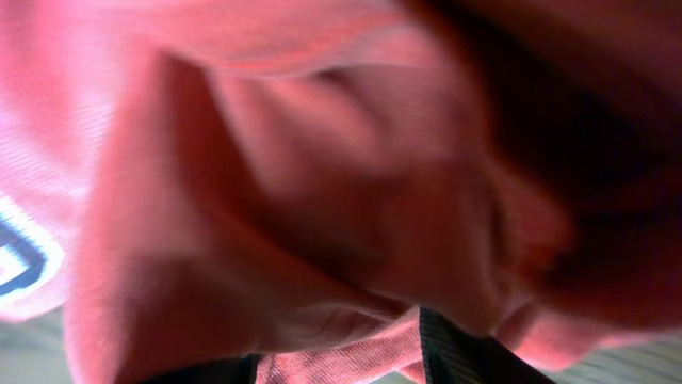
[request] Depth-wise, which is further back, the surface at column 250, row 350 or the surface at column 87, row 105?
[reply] The surface at column 87, row 105.
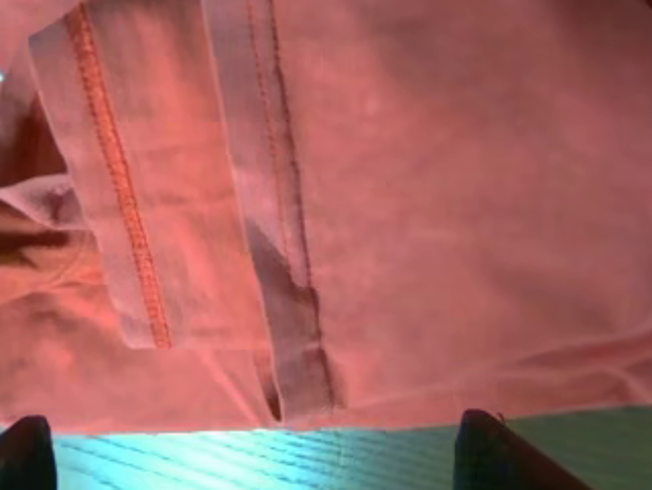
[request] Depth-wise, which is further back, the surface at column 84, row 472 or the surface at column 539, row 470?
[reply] The surface at column 84, row 472.
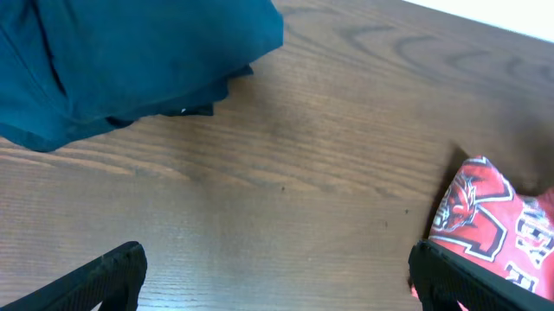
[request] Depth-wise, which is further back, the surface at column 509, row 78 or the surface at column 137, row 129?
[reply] The surface at column 509, row 78.
